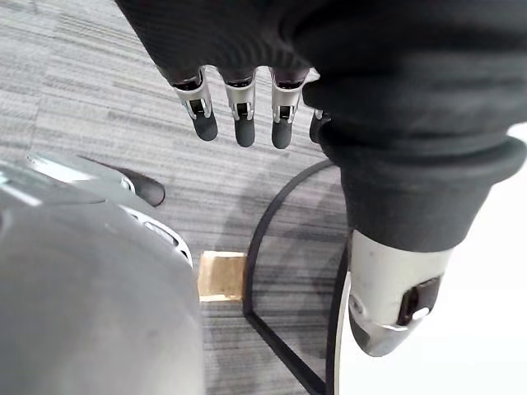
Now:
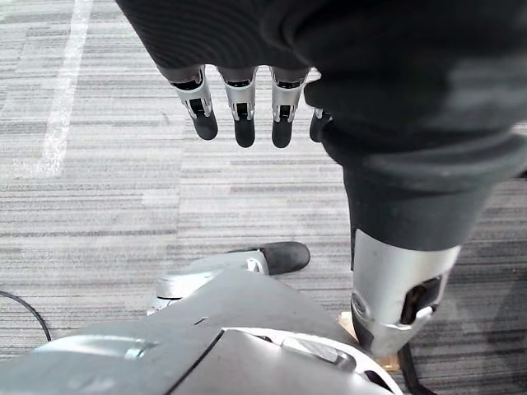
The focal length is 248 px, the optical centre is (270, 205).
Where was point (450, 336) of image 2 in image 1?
[286, 278]
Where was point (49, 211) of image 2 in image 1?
out of view
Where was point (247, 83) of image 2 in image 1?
on the gripper
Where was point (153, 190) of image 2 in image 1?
[5, 91]
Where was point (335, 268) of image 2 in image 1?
[207, 214]
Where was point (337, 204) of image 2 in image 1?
[222, 157]
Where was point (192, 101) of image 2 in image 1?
on the gripper
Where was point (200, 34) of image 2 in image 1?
on the gripper
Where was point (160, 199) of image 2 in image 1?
[13, 104]
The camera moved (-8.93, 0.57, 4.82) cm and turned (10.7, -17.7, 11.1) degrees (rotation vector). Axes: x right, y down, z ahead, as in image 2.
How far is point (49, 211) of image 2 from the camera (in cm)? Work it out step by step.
Same point in image 1: out of view, so can't triangulate
Depth: about 56.9 cm
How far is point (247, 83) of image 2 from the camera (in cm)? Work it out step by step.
Same point in image 1: it moves with the camera, so can't triangulate
Depth: about 14.4 cm
